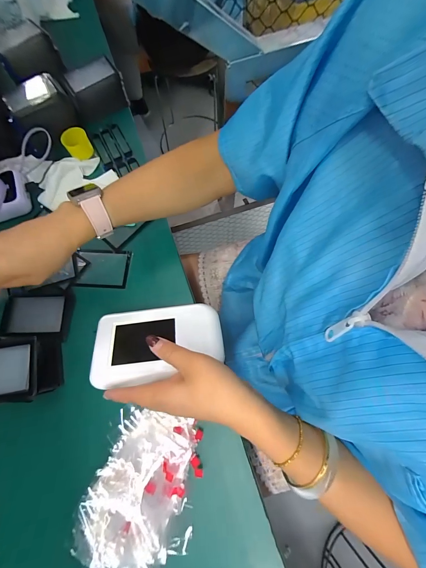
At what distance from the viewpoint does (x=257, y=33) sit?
279mm

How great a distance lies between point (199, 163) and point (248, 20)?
13.8 cm

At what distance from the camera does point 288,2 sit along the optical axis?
0.26 metres

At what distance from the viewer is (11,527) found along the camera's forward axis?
1.130 feet

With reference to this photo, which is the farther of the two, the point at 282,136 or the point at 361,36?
the point at 282,136

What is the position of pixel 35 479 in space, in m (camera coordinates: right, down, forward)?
(-0.260, 0.285, 0.394)

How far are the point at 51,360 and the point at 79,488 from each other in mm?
221

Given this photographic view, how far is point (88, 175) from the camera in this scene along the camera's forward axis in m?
0.44

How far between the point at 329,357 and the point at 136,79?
5.135 feet

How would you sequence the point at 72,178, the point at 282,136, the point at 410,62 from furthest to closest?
the point at 72,178 → the point at 282,136 → the point at 410,62

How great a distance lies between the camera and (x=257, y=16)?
26.4 cm

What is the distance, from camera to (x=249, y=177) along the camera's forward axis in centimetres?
29.1

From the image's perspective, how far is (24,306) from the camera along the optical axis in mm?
368

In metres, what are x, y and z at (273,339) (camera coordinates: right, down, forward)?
(0.061, 0.057, 0.285)

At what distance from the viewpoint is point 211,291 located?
0.53 metres

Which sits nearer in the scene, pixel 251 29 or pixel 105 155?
pixel 251 29

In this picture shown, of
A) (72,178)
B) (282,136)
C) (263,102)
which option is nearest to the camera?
(282,136)

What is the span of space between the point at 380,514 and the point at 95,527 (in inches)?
10.52

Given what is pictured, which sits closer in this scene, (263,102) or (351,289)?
(351,289)

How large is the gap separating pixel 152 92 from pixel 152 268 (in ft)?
4.48

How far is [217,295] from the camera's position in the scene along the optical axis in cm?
53.2

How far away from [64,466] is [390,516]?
42.8 centimetres

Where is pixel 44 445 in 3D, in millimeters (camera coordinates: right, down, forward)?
(-267, 254, 427)
